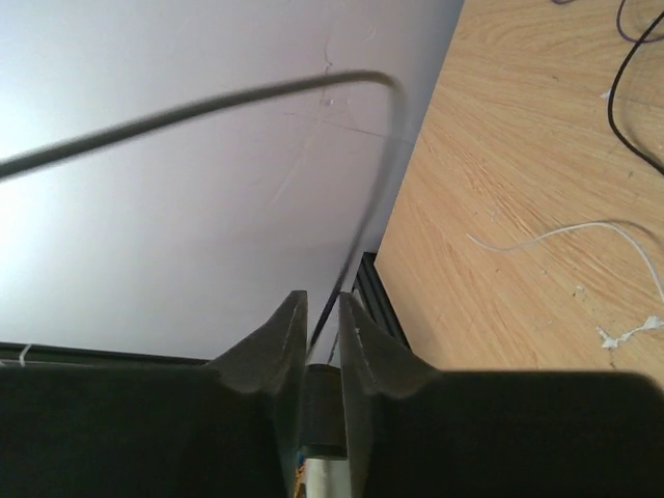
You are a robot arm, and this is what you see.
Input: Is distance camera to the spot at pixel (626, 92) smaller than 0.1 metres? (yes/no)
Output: no
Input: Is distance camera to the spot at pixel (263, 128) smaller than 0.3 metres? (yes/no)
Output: no
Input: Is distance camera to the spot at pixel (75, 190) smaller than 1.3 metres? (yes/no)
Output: yes
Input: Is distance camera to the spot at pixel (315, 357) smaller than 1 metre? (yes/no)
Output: yes
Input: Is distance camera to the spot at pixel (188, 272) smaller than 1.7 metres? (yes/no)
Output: yes
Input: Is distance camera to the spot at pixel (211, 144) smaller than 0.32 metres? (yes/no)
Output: no
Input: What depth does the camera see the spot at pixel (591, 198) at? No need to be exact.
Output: The camera is 0.26 metres from the spot at pixel (591, 198).
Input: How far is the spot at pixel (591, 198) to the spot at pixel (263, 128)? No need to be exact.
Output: Roughly 0.44 metres in a straight line.
